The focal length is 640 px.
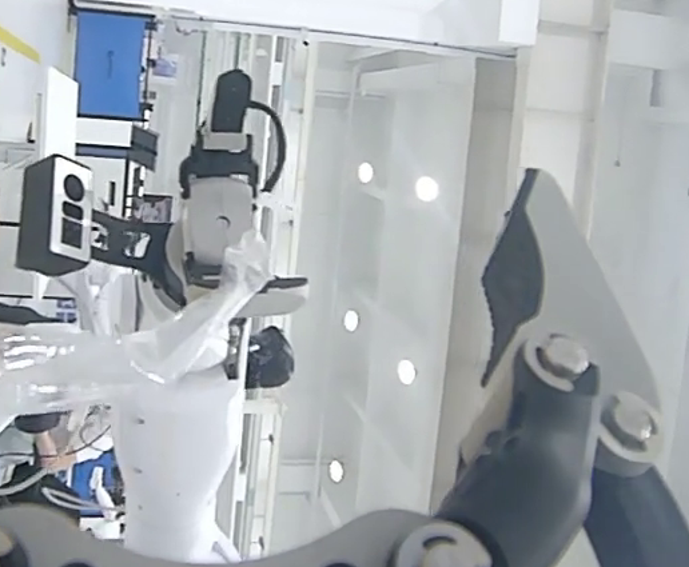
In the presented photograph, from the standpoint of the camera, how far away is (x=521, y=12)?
5.207 meters

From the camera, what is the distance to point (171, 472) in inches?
20.42

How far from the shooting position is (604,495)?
92 millimetres

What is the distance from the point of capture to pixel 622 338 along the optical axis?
101 mm

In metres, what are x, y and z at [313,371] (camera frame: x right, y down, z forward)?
(-0.364, 0.987, 7.733)

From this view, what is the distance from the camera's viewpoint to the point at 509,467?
81 mm

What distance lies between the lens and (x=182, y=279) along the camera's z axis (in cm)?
37.8

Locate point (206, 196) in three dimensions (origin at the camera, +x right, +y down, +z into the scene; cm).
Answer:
(-7.8, -4.9, 36.3)

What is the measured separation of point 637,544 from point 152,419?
45.6 centimetres

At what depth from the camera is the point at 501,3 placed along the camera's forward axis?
5.186 m

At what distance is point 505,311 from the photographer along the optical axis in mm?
112

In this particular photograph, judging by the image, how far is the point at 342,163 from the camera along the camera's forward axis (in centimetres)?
739.5

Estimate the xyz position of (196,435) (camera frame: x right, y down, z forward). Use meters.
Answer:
(-0.114, 0.118, 0.514)
